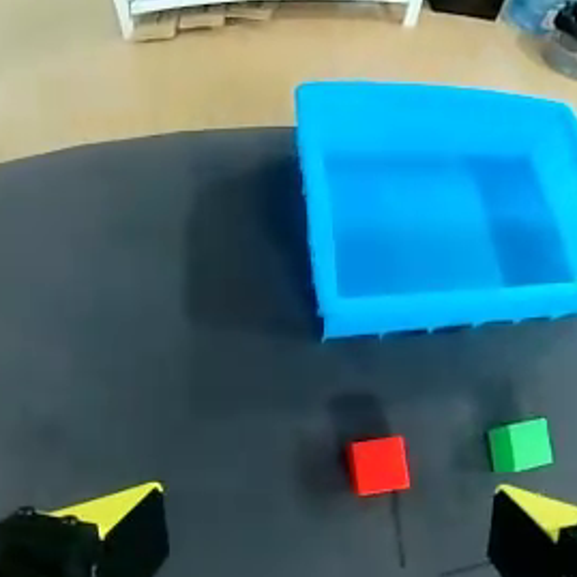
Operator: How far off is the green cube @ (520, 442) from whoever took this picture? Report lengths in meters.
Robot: Looks like 0.254 meters.
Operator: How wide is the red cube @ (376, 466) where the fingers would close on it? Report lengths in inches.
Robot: About 1.4 inches.
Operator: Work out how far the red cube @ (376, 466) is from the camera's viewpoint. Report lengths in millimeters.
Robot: That's 242 millimeters.
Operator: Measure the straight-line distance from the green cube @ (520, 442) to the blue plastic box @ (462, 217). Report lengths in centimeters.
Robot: approx 17.5 centimeters
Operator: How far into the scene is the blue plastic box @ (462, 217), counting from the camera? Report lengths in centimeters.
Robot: 33.2 centimeters from the camera.
